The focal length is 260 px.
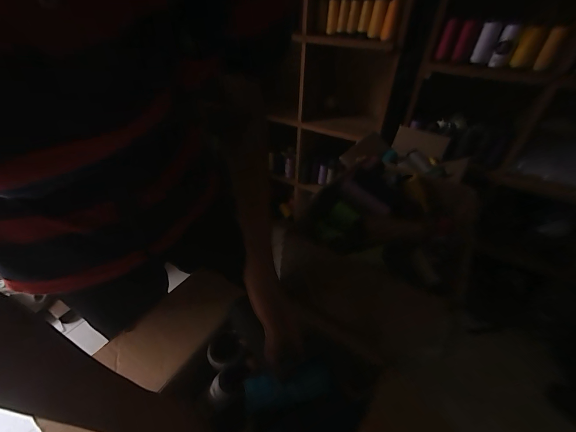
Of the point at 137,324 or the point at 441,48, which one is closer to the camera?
the point at 137,324

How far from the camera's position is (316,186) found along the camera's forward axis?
1312mm

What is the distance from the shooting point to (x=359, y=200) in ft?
1.654

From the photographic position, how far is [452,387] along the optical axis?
114.6 cm

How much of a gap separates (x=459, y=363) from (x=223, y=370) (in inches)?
50.97

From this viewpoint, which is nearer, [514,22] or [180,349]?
[180,349]

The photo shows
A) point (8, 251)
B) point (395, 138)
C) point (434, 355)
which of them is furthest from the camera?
point (434, 355)

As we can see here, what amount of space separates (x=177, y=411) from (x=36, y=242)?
0.269 meters

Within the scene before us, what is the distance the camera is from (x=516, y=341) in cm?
106.4

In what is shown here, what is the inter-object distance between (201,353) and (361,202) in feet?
1.192

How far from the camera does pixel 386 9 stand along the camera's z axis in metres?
0.804

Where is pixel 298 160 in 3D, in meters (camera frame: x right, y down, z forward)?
(0.052, -0.265, 1.267)

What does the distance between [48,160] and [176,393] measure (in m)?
0.297

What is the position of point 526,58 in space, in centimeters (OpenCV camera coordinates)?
(58.6, -38.6, 64.5)

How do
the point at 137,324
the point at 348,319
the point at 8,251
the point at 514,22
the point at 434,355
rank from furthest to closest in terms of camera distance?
1. the point at 434,355
2. the point at 514,22
3. the point at 348,319
4. the point at 137,324
5. the point at 8,251

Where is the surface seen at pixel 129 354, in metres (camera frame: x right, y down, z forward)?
(-0.215, 0.186, 0.355)

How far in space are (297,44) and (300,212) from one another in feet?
2.380

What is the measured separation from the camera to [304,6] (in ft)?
3.111

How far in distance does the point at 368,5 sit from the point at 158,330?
1050 mm

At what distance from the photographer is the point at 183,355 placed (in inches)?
14.26

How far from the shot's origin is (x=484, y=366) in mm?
1117

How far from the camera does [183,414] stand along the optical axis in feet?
1.050

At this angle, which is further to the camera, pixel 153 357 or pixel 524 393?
pixel 524 393
